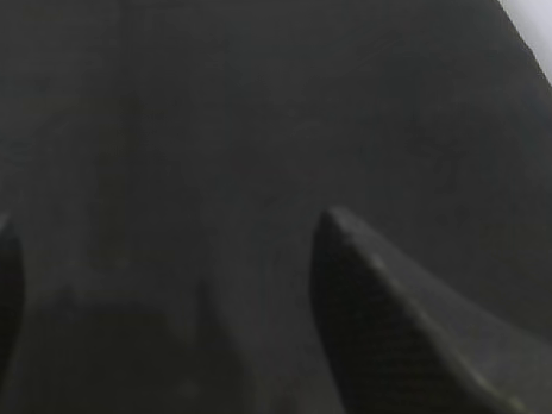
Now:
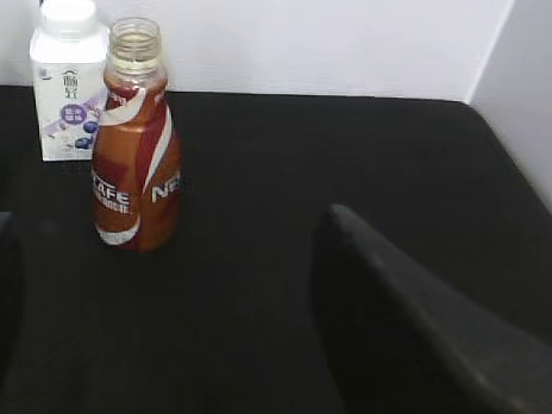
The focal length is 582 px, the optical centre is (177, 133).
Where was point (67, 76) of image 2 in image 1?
out of view
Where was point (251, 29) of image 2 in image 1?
out of view
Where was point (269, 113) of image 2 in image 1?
out of view
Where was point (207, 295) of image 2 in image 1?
out of view
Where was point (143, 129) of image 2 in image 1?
out of view
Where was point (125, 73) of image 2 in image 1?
out of view
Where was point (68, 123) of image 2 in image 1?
out of view
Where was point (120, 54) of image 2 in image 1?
out of view
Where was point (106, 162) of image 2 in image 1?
out of view
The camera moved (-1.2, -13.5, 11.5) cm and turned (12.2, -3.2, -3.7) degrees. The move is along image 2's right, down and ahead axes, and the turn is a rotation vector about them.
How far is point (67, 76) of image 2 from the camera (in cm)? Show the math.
Match in image 1: out of view, so can't triangulate
Depth: about 40.7 cm
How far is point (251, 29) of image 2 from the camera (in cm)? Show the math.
Match in image 1: out of view, so can't triangulate
Depth: about 51.4 cm
